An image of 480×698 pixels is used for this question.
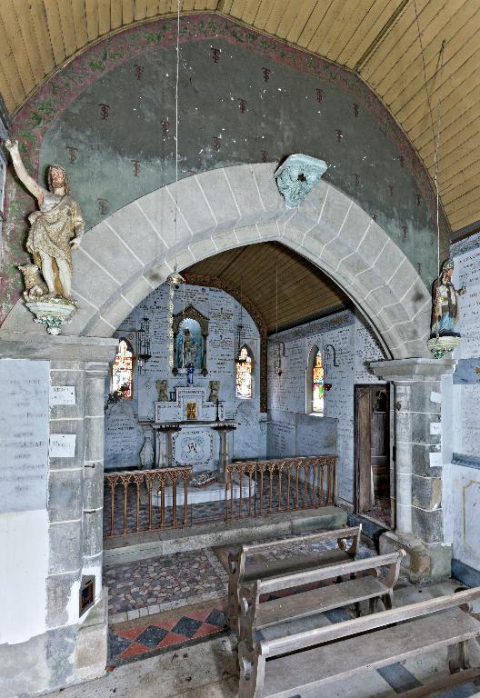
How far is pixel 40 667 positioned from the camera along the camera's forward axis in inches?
130

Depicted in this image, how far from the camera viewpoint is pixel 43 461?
11.2 feet

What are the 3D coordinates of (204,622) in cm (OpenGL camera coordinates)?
(-37, -283, -420)

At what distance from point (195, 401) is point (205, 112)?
7103 millimetres

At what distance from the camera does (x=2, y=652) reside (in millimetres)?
3223

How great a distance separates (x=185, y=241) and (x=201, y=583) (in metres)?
4.05

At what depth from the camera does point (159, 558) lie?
565 centimetres

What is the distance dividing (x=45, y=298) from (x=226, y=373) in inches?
317

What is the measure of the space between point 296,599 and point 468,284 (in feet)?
13.7

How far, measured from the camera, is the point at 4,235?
11.1ft

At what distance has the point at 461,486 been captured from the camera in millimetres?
5074

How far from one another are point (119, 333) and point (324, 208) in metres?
6.72

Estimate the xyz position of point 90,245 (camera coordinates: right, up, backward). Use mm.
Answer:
(-1352, 933, -3670)

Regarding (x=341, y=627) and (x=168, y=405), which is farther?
(x=168, y=405)

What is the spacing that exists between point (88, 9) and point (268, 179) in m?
2.14

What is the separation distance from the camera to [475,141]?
4.62 m

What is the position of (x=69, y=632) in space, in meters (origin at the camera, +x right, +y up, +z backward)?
(-1.42, -2.35, -3.37)

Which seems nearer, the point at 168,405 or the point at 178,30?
the point at 178,30

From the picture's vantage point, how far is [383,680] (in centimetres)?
342

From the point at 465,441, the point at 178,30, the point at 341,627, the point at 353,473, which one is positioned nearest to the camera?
the point at 341,627

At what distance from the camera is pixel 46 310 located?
10.8 ft

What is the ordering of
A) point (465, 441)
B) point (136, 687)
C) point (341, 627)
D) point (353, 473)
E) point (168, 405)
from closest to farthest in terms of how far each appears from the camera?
point (341, 627) → point (136, 687) → point (465, 441) → point (353, 473) → point (168, 405)
